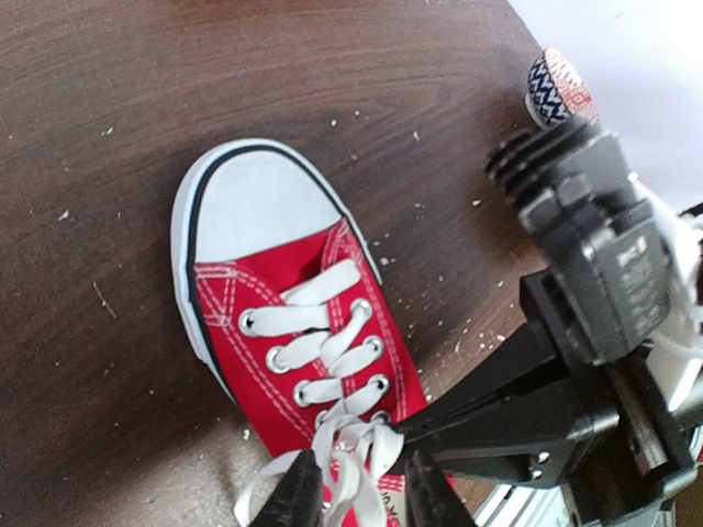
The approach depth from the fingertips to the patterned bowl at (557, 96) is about 28.2 centimeters.
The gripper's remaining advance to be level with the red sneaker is 4.8 centimeters.
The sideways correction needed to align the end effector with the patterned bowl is 18.8 centimeters to the right.
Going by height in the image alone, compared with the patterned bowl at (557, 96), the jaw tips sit lower.
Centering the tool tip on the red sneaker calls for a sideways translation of 2.8 centimeters to the left.
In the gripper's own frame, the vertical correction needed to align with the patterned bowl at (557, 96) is 12.3 centimeters up.
